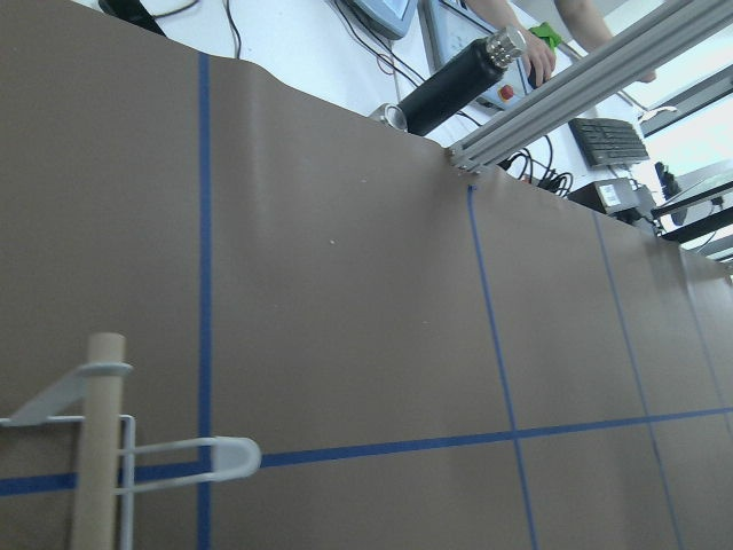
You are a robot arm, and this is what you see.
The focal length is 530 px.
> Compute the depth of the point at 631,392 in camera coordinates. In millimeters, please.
approximately 838 mm
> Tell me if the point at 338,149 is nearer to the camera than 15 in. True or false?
false
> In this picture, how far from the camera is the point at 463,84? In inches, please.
approximately 29.0 in
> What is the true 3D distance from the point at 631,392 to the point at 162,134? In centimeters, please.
approximately 76.6 cm
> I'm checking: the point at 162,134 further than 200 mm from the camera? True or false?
true
